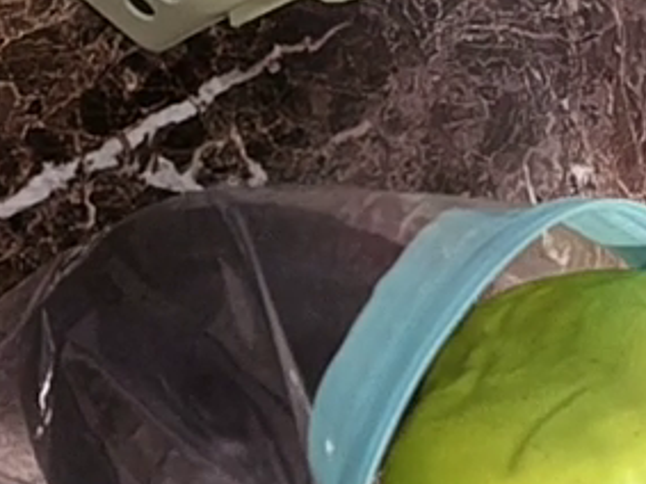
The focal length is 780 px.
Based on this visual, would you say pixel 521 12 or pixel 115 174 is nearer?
pixel 115 174

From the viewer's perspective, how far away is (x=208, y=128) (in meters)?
0.225

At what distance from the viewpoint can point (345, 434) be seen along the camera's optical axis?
87 millimetres

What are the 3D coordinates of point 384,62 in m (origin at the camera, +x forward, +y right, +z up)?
(0.266, 0.021, 0.062)

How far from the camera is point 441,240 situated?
9.7cm

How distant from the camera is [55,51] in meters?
0.198

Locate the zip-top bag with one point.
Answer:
[163,377]

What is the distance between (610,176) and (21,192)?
0.259m

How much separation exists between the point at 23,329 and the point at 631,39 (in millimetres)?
319

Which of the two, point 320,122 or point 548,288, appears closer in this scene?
point 548,288

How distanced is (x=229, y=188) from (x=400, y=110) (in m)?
0.080

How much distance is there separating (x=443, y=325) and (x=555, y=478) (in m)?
0.026

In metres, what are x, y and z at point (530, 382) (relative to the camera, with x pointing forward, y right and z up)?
(0.099, 0.027, -0.019)

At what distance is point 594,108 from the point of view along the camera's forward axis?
34.1cm

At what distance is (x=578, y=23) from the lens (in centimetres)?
33.9

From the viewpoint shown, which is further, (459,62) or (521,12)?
(521,12)

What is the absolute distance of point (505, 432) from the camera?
9.5cm

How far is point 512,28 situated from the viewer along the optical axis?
1.015ft
